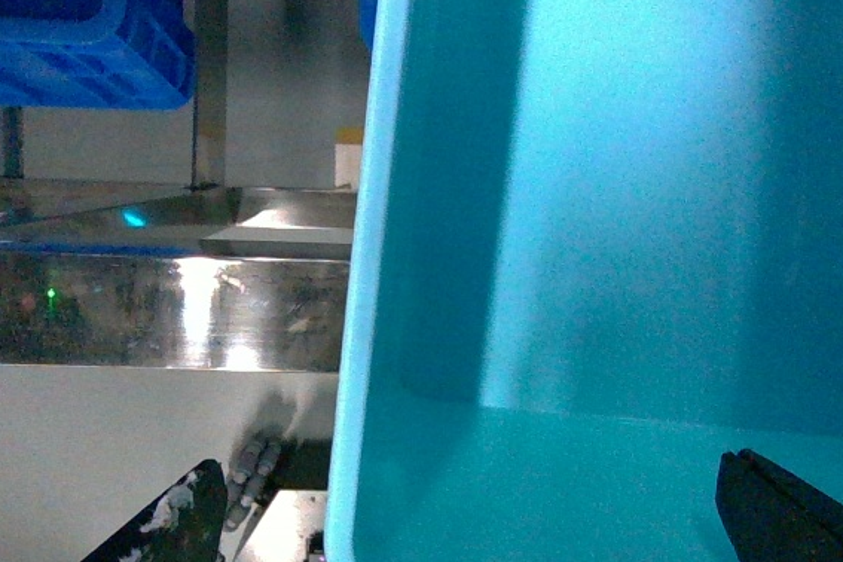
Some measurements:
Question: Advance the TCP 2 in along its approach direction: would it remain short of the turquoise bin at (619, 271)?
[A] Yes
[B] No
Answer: [A]

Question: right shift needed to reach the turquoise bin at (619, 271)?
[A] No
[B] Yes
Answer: [B]

